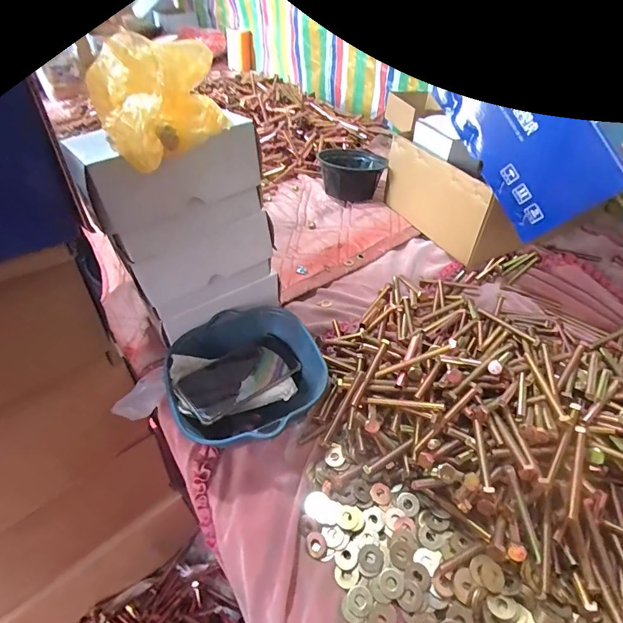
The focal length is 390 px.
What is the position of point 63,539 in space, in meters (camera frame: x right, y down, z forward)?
(-0.358, 0.330, 0.563)

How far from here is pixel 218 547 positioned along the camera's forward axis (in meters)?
0.434

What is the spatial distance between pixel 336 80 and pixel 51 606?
1550mm

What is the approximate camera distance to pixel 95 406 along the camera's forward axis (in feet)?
1.578

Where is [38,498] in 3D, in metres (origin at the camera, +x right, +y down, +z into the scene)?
(-0.338, 0.232, 0.481)

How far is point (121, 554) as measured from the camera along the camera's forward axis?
2.220 ft

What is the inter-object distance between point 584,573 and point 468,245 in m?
0.495

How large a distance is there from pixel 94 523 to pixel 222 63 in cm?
176.9

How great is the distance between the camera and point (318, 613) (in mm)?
379

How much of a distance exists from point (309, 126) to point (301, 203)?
270 millimetres

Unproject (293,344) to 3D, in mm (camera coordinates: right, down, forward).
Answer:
(-25, 46, 543)

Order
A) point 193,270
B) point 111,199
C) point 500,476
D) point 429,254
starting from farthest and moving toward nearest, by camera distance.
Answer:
point 429,254, point 193,270, point 500,476, point 111,199

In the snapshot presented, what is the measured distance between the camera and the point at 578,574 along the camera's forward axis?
1.276 ft

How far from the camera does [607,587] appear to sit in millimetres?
382

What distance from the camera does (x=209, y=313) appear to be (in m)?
0.528

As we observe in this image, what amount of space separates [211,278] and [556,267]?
630mm

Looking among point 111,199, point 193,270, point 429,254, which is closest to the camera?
point 111,199

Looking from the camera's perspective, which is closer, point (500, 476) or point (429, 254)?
point (500, 476)

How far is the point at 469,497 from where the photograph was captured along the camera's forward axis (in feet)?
1.321

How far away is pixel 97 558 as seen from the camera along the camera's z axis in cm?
63.9

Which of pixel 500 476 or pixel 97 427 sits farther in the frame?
pixel 97 427

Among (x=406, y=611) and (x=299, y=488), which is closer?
(x=406, y=611)

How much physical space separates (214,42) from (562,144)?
1.614 metres
